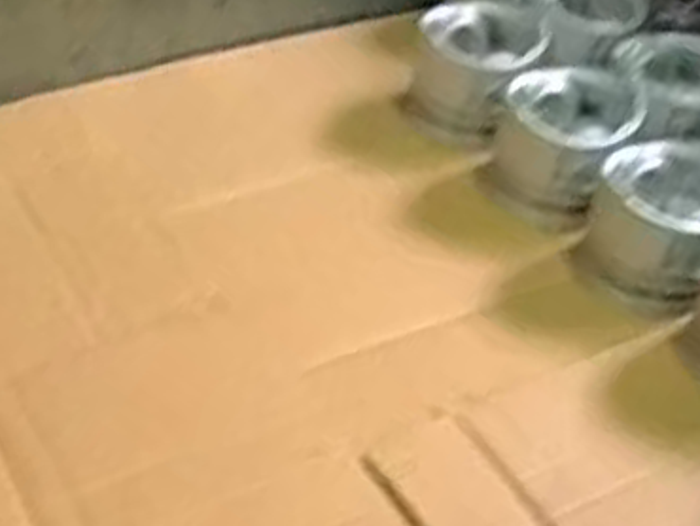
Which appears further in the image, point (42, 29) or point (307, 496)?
point (42, 29)

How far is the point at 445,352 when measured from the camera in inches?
34.44

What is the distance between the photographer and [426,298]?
92.3 centimetres

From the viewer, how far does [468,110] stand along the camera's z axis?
3.429ft

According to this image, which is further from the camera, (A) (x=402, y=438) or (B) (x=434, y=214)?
(B) (x=434, y=214)

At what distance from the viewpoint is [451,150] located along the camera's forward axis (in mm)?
1053

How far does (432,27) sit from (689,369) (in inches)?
14.55

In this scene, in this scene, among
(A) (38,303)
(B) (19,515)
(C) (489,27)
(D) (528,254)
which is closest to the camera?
(B) (19,515)

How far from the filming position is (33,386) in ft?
2.714

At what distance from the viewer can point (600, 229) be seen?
0.933 metres

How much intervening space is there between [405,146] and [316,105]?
92mm

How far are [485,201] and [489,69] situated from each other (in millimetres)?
108

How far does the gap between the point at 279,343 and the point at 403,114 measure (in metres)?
0.310

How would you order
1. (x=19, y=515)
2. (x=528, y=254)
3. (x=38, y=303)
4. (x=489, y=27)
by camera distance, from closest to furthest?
1. (x=19, y=515)
2. (x=38, y=303)
3. (x=528, y=254)
4. (x=489, y=27)

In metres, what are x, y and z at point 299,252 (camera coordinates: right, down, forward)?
(-0.038, -0.008, 0.950)

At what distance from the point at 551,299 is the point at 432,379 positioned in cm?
13.3

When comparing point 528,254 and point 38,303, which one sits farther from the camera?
point 528,254

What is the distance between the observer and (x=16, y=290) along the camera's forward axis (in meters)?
0.890

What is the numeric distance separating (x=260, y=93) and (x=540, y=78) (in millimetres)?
244

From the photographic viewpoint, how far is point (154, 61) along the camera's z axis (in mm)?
1119

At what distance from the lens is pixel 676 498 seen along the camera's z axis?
0.786 meters

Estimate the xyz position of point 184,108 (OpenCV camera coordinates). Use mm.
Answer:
(-140, -131, 1070)

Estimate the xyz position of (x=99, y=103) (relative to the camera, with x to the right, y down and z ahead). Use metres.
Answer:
(-0.214, -0.137, 1.076)
